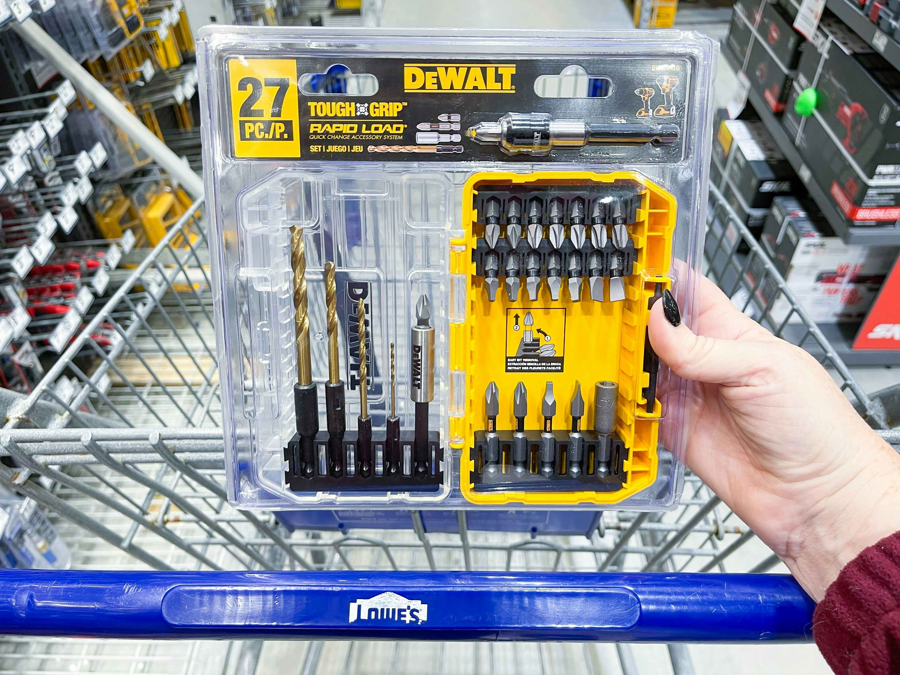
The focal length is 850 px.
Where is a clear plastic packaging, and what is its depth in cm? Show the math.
Location: (449, 260)
Edge pixels: (222, 361), (708, 152)
Span in the image = √((708 − 222)² + (361 − 152)²) = 529 px
Real span ≈ 26.8 cm
Distance = focal length × real span / span in the image = 850 × 26.8 / 529 = 43.1 cm
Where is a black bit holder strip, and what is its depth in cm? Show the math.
Location: (567, 248)
Edge pixels: (479, 238), (635, 219)
Span in the image = √((635 − 479)² + (238 − 219)²) = 157 px
Real span ≈ 7.7 cm
Distance = focal length × real span / span in the image = 850 × 7.7 / 157 = 41.7 cm
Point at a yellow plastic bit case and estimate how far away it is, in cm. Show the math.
Location: (582, 341)
Edge pixels: (536, 503), (590, 174)
Span in the image = √((590 − 536)² + (503 − 174)²) = 333 px
Real span ≈ 17.4 cm
Distance = focal length × real span / span in the image = 850 × 17.4 / 333 = 44.4 cm
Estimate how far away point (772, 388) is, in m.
0.409
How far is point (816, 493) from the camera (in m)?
0.414
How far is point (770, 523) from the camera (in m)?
0.433
